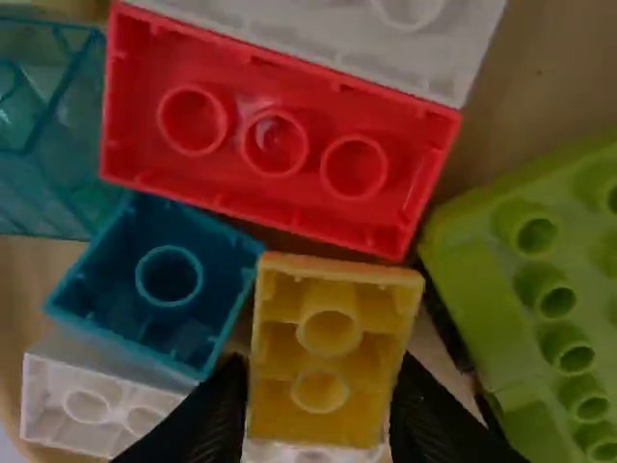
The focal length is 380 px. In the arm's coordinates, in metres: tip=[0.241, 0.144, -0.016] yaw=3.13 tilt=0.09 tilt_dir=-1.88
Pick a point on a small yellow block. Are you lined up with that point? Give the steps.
Small yellow block: at (322, 339)
Where the gripper would land: (318, 371)
Gap right in the picture ≈ 0.000 m
Gap up in the picture ≈ 0.015 m
Picture right, in the arm's axes = (cos(yaw), sin(yaw)) = (cos(3.13), sin(3.13)) = (-1.000, 0.012)
Picture up, in the arm's axes = (-sin(yaw), cos(yaw)) = (-0.012, -1.000)
Move = gap right × picture right + gap up × picture up = 0.000 × (-1.000, 0.012) + 0.015 × (-0.012, -1.000) = (0.000, -0.015) m
New position = tip + move = (0.241, 0.144) + (0.000, -0.015) = (0.241, 0.129) m
Length of the move = √(0.000² + (-0.015)²) = 0.015 m
Lined up (within 0.02 m)? 0.015 < 0.02, so yes
